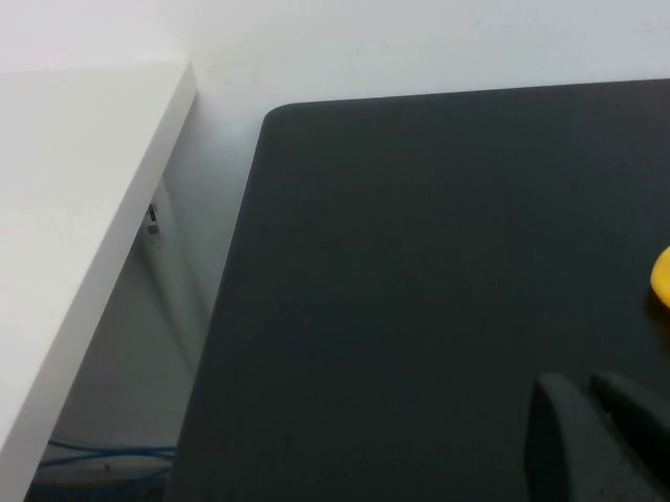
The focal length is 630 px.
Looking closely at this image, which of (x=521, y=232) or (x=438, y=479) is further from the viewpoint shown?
(x=521, y=232)

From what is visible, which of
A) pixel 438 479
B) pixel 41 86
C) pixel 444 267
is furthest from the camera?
pixel 41 86

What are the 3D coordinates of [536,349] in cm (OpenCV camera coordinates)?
(13.0, 6.1, 41.9)

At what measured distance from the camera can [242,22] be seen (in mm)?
677

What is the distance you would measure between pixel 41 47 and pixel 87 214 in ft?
1.031

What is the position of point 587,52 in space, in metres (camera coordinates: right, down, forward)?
(0.262, -0.214, 0.671)

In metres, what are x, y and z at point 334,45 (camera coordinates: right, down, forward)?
(-0.003, -0.227, 0.684)

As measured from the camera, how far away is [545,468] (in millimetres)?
100

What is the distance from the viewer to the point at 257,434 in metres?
0.390

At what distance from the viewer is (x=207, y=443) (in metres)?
0.388

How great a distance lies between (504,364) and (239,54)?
462 mm

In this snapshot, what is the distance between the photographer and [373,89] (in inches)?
28.11

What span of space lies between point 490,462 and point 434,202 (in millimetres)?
256

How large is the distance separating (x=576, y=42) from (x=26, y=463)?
0.621 metres

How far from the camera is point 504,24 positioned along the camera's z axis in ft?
2.157

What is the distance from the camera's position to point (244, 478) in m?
0.368

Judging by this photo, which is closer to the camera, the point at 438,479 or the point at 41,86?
the point at 438,479

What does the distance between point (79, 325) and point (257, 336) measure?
0.396 feet

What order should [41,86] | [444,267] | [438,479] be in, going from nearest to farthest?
1. [438,479]
2. [444,267]
3. [41,86]

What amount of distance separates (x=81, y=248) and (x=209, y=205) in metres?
0.359

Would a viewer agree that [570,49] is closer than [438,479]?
No

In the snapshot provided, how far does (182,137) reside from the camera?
2.523 feet

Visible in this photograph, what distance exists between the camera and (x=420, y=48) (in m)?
0.680
